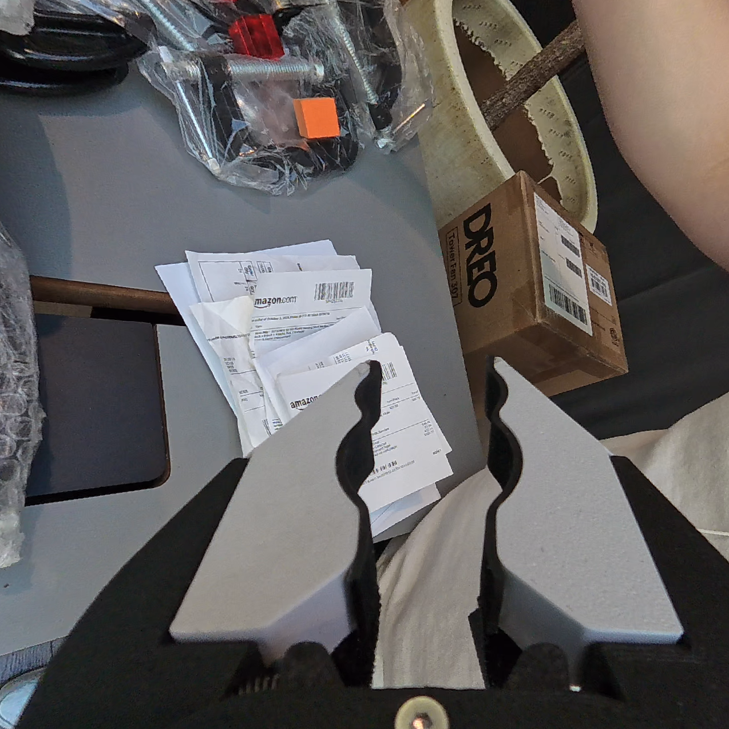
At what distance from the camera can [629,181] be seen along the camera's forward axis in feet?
5.831

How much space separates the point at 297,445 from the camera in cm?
10.0

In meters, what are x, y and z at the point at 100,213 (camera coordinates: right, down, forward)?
(-0.146, -0.083, 0.304)

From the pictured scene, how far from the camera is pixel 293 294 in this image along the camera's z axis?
0.316 metres

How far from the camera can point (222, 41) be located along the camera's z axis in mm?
385

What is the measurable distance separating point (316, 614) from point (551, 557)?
37 mm

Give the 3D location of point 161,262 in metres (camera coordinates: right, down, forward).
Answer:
(-0.118, -0.058, 0.313)

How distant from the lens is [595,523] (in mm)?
71

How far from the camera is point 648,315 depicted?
168.7 cm

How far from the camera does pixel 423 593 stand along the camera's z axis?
29.1 centimetres

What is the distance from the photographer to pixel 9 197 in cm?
28.0

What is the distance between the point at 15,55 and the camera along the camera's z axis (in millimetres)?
282

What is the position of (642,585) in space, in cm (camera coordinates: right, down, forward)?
(4.1, 3.3, 6.0)
